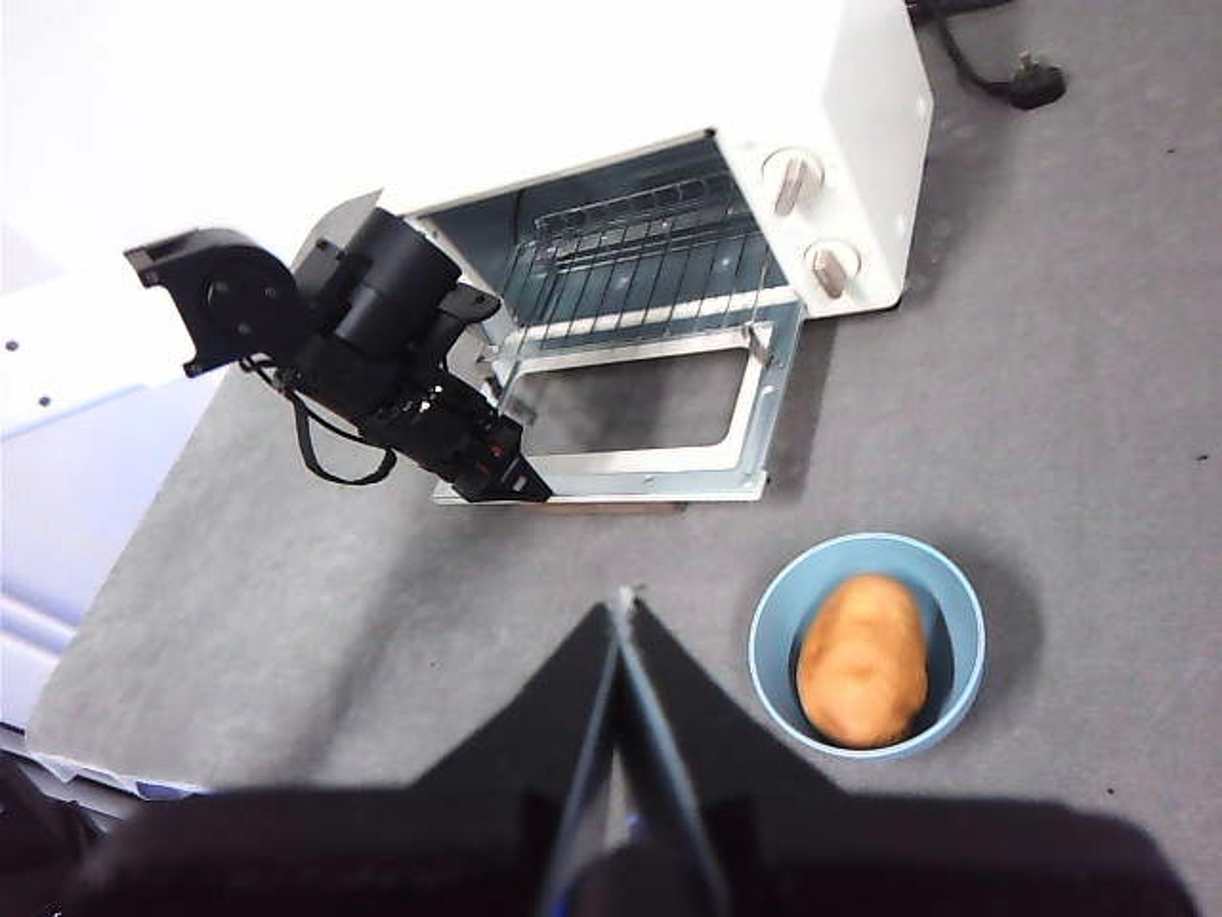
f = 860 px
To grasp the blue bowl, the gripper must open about 119 millimetres.
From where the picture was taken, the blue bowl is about 452 millimetres away.
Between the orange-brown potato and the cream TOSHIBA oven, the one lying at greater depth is the cream TOSHIBA oven.
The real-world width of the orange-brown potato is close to 63 millimetres.
